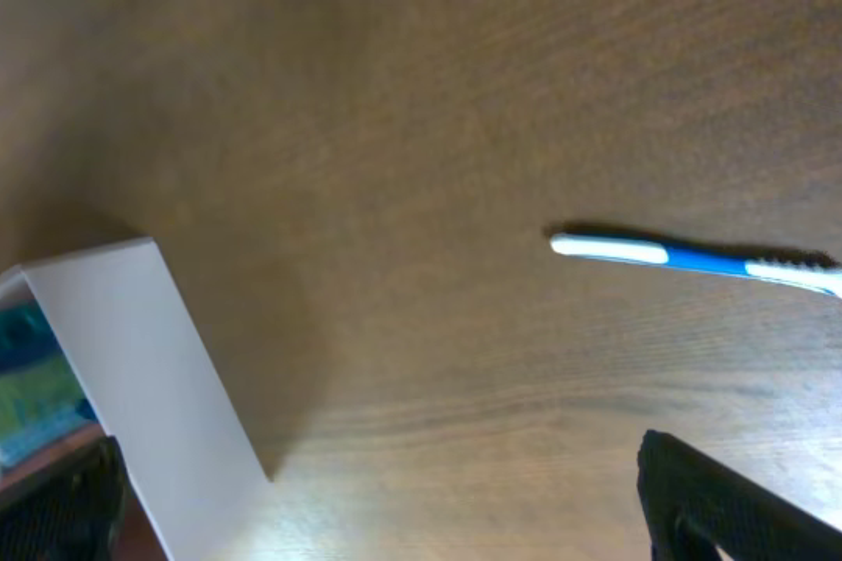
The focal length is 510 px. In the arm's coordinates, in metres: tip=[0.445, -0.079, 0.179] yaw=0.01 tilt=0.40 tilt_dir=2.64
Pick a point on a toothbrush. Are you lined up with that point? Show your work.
Toothbrush: pixel (833, 281)
Going straight down, the gripper lands at: (496, 268)
Error right in the image ≈ 0.138 m
Error up in the image ≈ 0.008 m (measured parallel to the ground, though from here the point appears below the landing spot)
Image right, in the arm's axes = (cos(yaw), sin(yaw)) = (cos(0.01), sin(0.01)) = (1.000, 0.010)
Image up, in the arm's axes = (-sin(yaw), cos(yaw)) = (-0.010, 1.000)
Move = error right * image right + error up * image up = 0.138 * (1.000, 0.010) + 0.008 * (-0.010, 1.000) = (0.138, 0.009) m
Goal = tip + move = (0.445, -0.079) + (0.138, 0.009) = (0.583, -0.070) m
Length of the move = sqrt(0.138^2 + 0.009^2) = 0.138 m
Lined up (within 0.02 m)? 0.138 >= 0.02, so no
